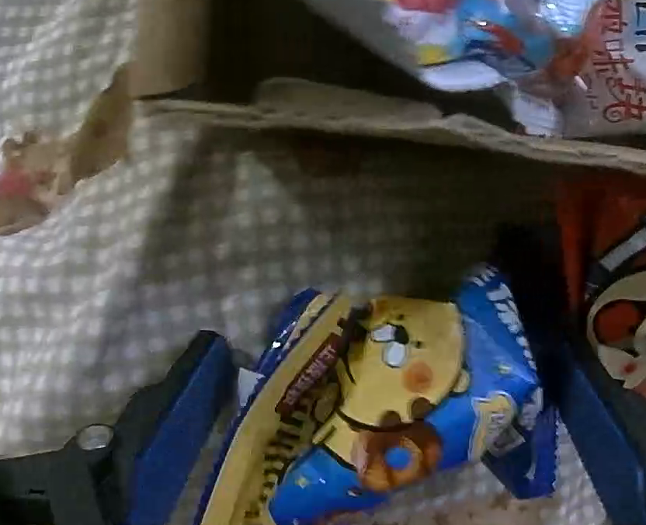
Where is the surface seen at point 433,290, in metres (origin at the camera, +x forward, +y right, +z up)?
(0.135, 0.032, -0.008)

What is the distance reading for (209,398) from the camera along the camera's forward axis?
0.105 m

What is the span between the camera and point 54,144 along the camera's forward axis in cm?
13.3

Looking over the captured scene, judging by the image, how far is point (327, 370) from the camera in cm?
9.8

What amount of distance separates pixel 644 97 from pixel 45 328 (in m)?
0.192

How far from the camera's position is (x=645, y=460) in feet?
0.200

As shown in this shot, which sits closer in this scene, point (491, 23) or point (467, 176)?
point (491, 23)

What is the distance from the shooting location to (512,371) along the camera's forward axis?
0.087 meters

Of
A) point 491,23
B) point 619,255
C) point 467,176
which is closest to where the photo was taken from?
point 491,23

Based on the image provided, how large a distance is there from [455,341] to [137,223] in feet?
0.274

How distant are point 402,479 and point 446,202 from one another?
8.2cm

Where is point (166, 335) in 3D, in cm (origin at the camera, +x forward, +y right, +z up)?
(12.1, -4.2, -2.0)

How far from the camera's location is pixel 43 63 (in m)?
0.133

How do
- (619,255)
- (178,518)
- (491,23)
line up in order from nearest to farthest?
(491,23) < (619,255) < (178,518)

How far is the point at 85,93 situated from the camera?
133mm

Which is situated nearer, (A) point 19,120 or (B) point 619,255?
(B) point 619,255

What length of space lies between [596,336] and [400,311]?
0.046 meters

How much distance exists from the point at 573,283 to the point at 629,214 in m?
0.019

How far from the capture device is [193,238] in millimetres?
128

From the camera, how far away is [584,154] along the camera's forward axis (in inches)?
2.32

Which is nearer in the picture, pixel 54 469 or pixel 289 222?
pixel 54 469

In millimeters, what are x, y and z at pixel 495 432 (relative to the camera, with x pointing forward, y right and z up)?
(88, 33, -35)
